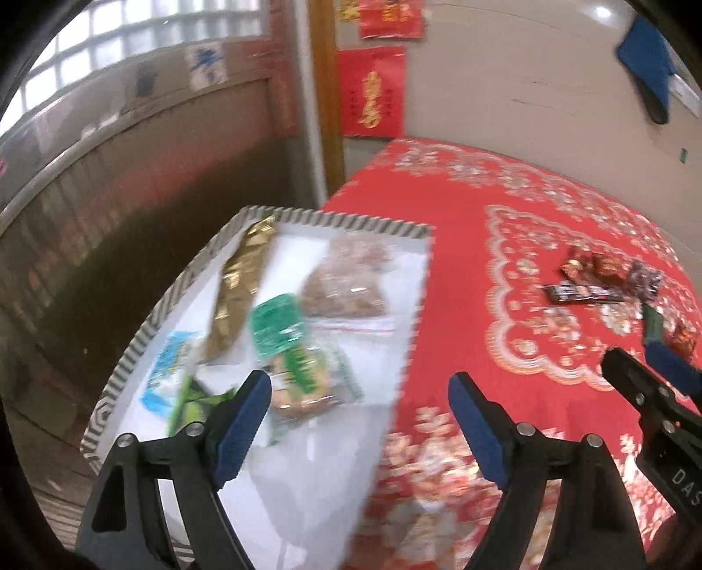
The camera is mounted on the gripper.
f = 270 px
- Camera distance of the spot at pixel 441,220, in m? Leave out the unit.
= 0.325
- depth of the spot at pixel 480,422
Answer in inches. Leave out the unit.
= 3.0
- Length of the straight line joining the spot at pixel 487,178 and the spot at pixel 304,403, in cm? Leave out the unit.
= 47.9
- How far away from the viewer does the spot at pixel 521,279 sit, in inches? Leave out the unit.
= 9.9
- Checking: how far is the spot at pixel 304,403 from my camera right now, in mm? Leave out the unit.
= 160
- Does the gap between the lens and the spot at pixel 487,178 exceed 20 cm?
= Yes
